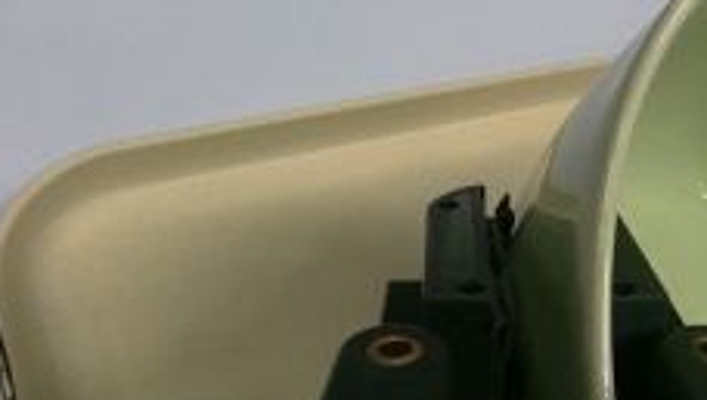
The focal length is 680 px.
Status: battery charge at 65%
Input: What's the camera's distance to pixel x=544, y=85? Round it.
Output: 23cm
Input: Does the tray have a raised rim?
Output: Yes, it does.
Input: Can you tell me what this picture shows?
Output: A dark gripper is holding the rim of a bowl with a pale green inside, over a cream tray on a pale surface.
Input: Is pixel x=525, y=26 or is the tray at x=262, y=237 the farther one from the camera?
Output: pixel x=525, y=26
Input: the depth at pixel x=410, y=376? Round it.
Output: 7cm
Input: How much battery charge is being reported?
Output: 65%
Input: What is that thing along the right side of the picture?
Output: It's a shiny bowl, only partly in view.
